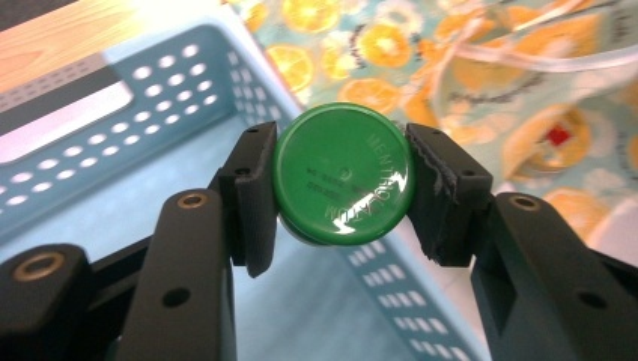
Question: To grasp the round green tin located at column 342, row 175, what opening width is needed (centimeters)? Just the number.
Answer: 4

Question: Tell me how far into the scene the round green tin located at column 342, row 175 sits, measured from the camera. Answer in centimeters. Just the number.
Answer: 8

